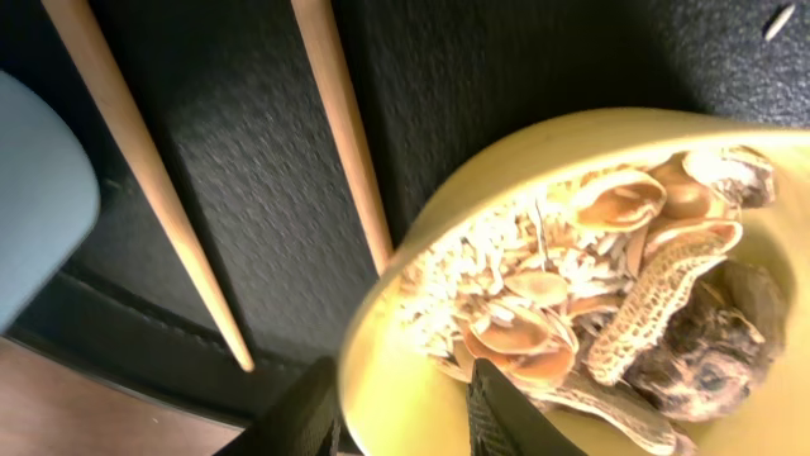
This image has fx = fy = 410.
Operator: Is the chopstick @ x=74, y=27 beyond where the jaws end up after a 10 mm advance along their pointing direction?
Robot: yes
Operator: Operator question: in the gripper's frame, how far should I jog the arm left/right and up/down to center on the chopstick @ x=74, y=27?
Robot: Move the gripper 7.3 cm left and 7.4 cm up.
